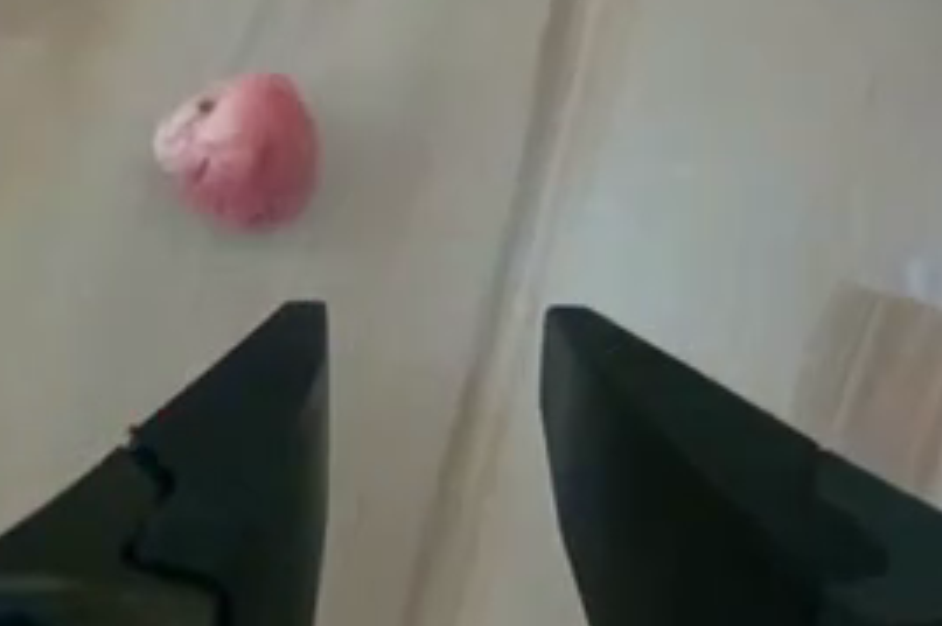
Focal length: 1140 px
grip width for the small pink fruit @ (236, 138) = 0.026 meters
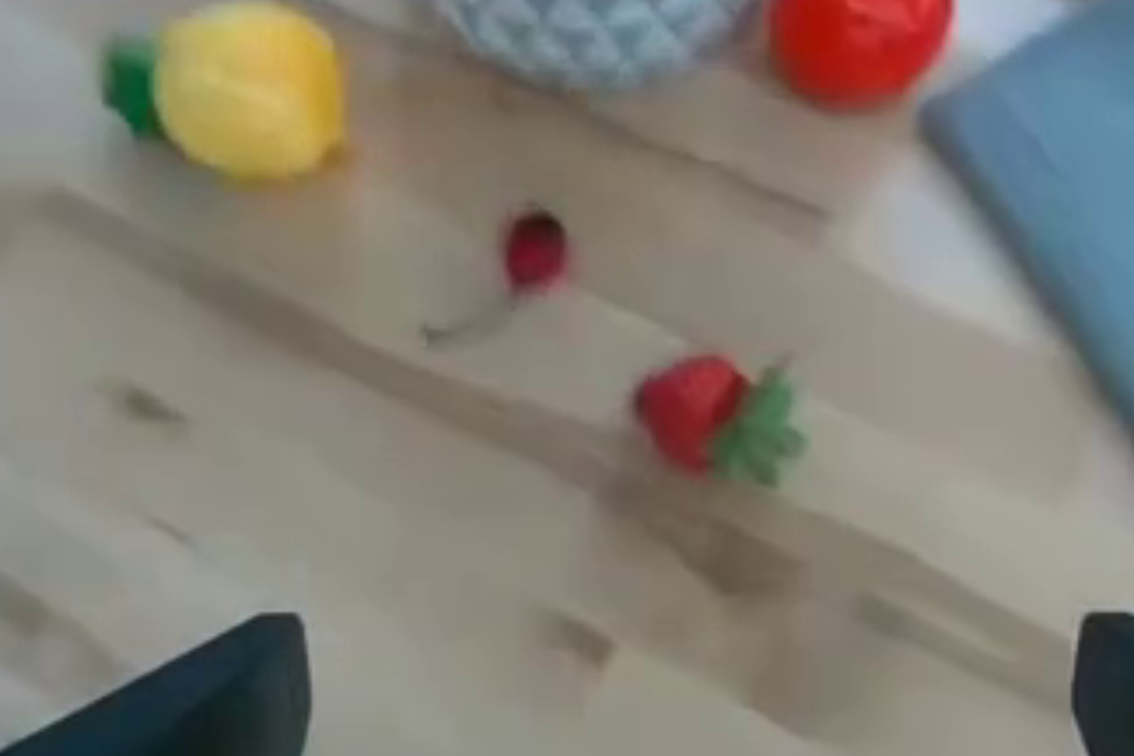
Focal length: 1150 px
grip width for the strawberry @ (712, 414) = 0.029 meters
